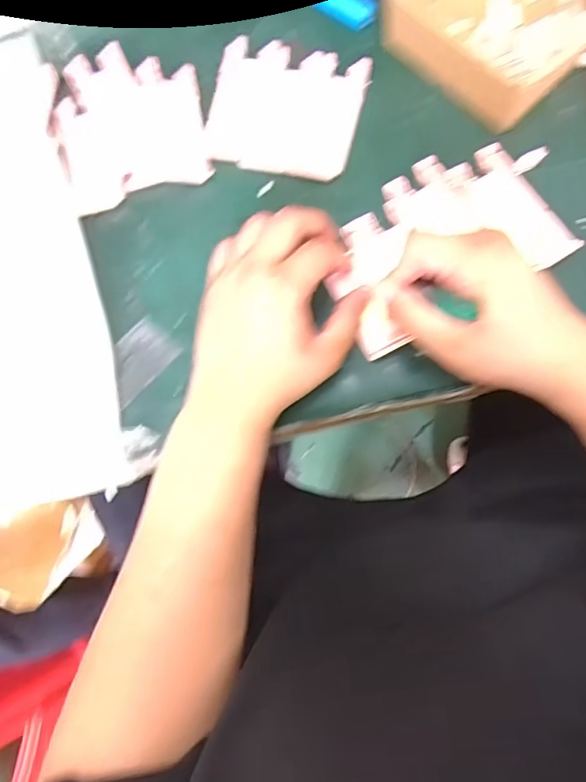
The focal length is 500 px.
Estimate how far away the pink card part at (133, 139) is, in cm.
40.8
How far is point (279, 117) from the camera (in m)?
0.403
